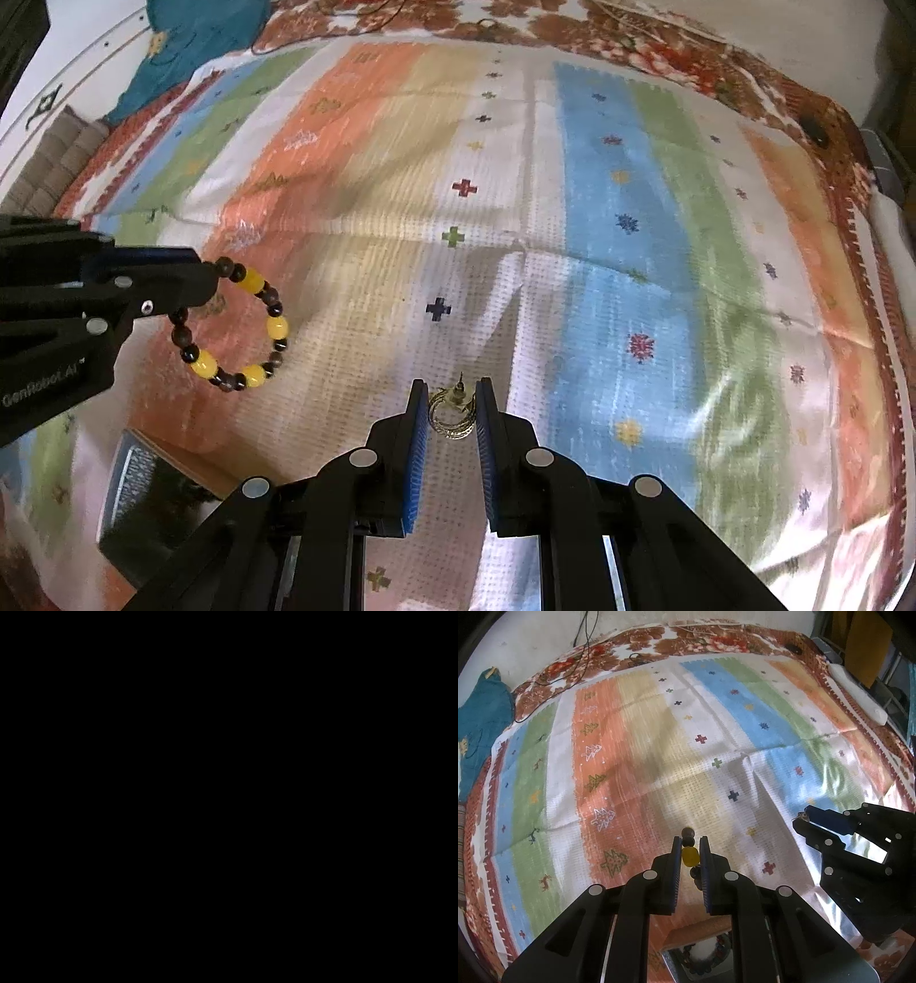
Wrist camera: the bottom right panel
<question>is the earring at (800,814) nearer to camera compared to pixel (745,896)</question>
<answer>no</answer>
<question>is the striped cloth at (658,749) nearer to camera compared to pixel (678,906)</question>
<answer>no</answer>
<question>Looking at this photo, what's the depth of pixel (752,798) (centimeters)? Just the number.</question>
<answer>24.7</answer>
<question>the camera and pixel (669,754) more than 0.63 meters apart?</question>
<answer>no</answer>
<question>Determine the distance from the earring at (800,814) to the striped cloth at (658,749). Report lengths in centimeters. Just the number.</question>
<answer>22.9</answer>
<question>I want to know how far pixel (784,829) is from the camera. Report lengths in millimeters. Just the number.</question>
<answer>227</answer>
